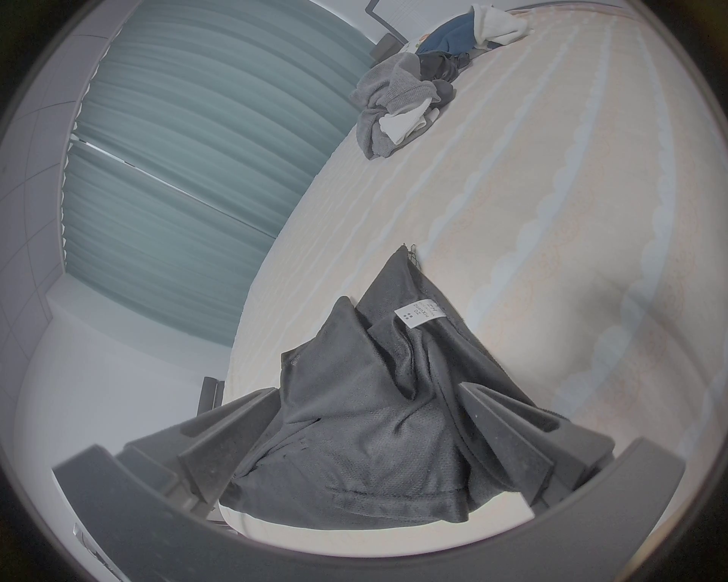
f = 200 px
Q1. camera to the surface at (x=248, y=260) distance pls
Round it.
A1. 63 inches

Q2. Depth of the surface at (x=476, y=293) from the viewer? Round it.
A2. 5 inches

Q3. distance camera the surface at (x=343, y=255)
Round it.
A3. 12 inches

